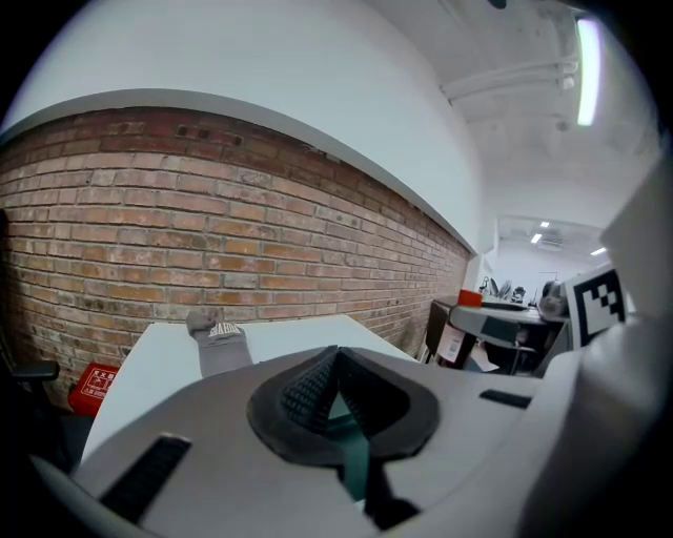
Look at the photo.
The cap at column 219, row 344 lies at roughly 29.9 cm from the camera.
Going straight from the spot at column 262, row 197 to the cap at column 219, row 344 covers 45.7 cm.
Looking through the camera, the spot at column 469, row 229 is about 150.1 cm away.
